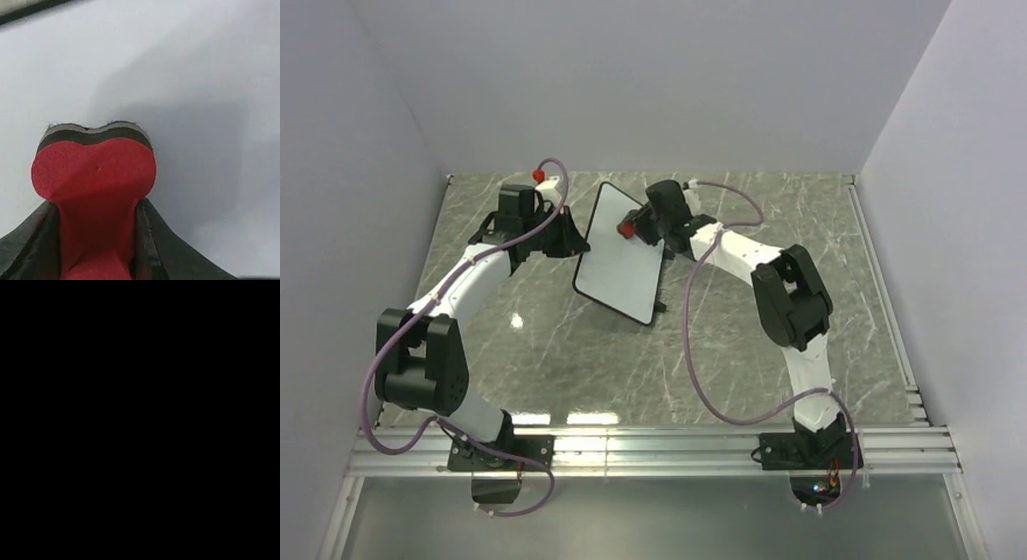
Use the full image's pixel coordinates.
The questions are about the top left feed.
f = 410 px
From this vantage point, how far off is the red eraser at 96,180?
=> 12.9 centimeters
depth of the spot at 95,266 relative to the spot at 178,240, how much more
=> 3.3 centimeters
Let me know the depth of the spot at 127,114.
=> 14.9 centimeters
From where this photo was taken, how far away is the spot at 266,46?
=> 13.9 centimeters
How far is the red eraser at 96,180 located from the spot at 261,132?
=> 6.0 centimeters
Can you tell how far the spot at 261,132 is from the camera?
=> 14.4 centimeters
